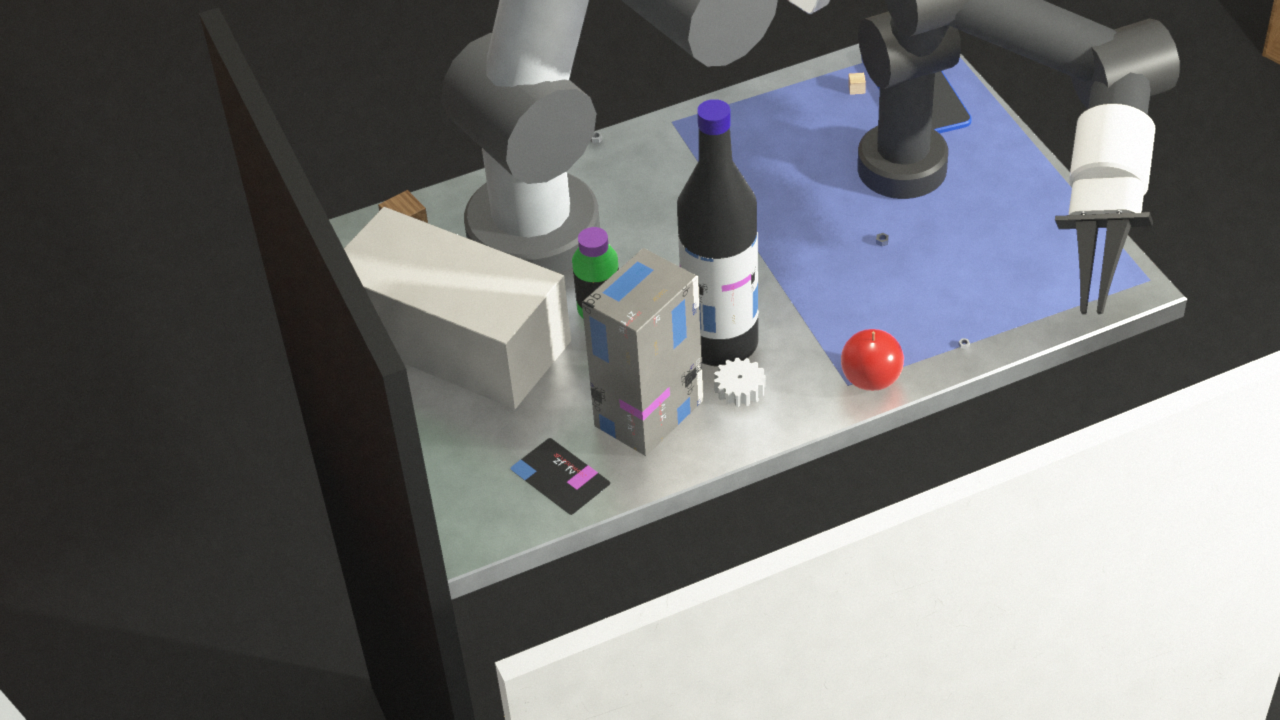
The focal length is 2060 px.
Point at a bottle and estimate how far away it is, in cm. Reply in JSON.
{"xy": [720, 242], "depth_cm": 193.4}
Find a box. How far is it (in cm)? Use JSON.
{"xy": [644, 350], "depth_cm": 188.4}
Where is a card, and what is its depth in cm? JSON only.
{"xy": [560, 476], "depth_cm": 197.0}
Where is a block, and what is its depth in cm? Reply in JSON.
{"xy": [856, 83], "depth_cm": 232.4}
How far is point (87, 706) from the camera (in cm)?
285.4
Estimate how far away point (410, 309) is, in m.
2.011
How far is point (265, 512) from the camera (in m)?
3.077
